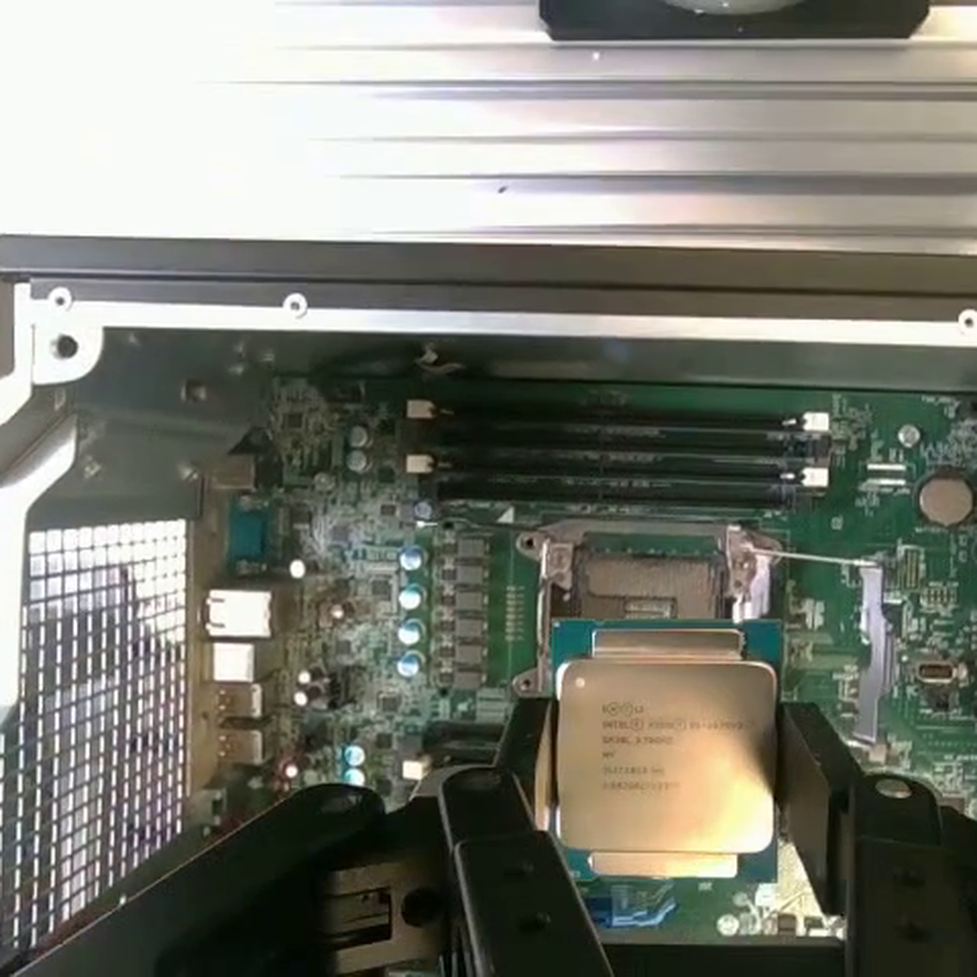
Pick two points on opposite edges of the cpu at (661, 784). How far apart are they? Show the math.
Real size ≈ 4.4 cm
Endpoints: (659, 878), (665, 628)
Size in pixels = √((665 − 659)² + (878 − 628)²) = 250 px
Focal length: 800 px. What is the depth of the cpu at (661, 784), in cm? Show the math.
Depth = focal length × real size / size in pixels = 800 × 4.4 / 250 = 14.1 cm
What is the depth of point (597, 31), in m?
0.329
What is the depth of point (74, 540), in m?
0.217
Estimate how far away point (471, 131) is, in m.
0.332
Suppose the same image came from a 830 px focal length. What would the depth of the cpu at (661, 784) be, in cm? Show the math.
Depth = focal length × real size / size in pixels = 830 × 4.4 / 250 = 14.6 cm
